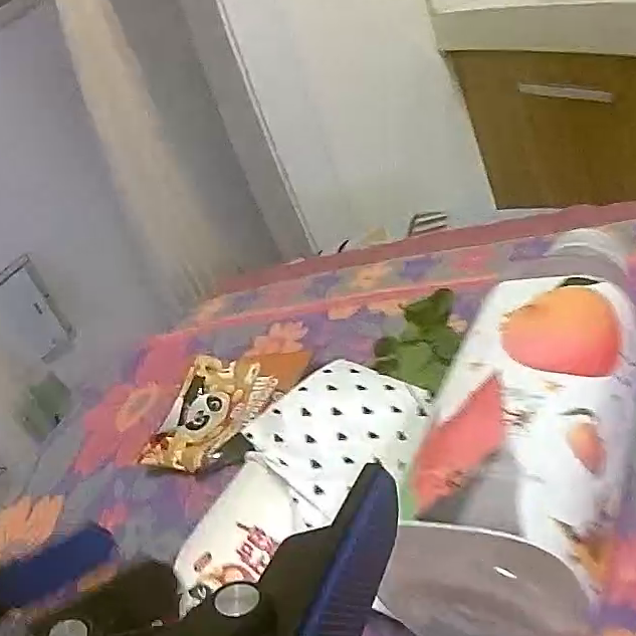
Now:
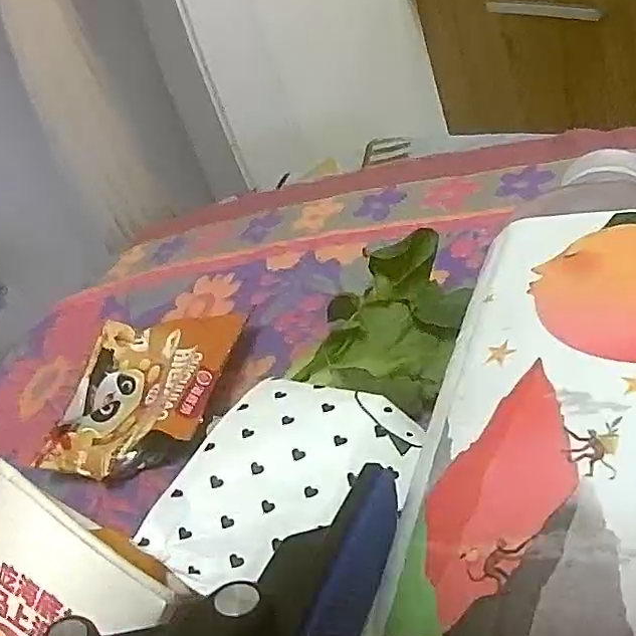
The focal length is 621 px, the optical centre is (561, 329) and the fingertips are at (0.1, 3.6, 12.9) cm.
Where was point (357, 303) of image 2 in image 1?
[395, 343]
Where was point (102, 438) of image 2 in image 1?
[195, 442]
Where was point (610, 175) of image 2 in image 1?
[578, 248]
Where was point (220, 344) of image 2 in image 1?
[292, 373]
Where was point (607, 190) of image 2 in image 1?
[573, 260]
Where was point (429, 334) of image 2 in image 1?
[444, 364]
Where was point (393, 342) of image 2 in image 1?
[418, 370]
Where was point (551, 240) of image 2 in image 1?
[519, 297]
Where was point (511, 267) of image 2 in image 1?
[491, 318]
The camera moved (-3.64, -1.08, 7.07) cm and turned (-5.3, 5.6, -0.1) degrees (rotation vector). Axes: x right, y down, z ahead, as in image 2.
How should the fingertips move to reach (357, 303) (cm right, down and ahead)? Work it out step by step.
Same point in image 1: (395, 343)
Lens distortion: too large to triangulate
Estimated depth ≈ 21.1 cm
Right of the camera ≈ -7.2 cm
Down from the camera ≈ -0.9 cm
From the fingertips = (right, down, depth) - fingertips = (-7.2, -0.9, 21.1) - (0.1, 3.6, 12.9) = (-7.3, -4.5, 8.2) cm
If I closed now, would that point be between the fingertips? no
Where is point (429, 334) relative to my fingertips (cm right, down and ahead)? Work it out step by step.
Same point in image 1: (444, 364)
Lens distortion: small
With the camera's turn undone = (444, 364) rotated by (5.3, -5.6, 0.1) degrees = (380, 306)
Disparity in x = 380 - 429 = -49 px
Pixels from centre = 380 - 561 = -181 px
Depth = (focal length · move right - pixels from centre · move ahead) / disparity = (621 · (-3.64) - (-181) · 7.07) / (-49) = (-2260.44 - (-1279.67)) / (-49) = -980.77 / (-49) = 20.0 cm
Right of the camera = (x - centre x) · depth / focal length = (429 - 561) · 20.0 / 621 = -4.3 cm
Down from the camera = (y - centre y) · depth / focal length = (334 - 329) · 20.0 / 621 = 0.2 cm
From the fingertips = (right, down, depth) - fingertips = (-4.3, 0.2, 20.0) - (0.1, 3.6, 12.9) = (-4.4, -3.4, 7.1) cm
If I closed now, would that point be between the fingertips? no
